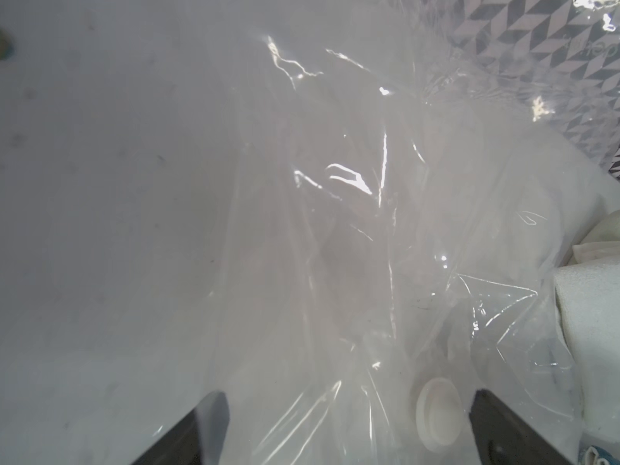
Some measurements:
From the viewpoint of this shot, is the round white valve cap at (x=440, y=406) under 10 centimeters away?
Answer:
No.
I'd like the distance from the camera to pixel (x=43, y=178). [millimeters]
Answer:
Maybe 143 millimeters.
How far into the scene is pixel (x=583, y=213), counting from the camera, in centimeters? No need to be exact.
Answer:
Pixel (x=583, y=213) sits about 41 centimeters away.
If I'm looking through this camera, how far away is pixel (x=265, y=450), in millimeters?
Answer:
That's 165 millimeters.
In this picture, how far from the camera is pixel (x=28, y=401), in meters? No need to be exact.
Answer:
I'd say 0.13 meters.
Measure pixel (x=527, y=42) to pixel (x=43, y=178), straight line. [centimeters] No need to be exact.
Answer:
Best guess: 45 centimeters.
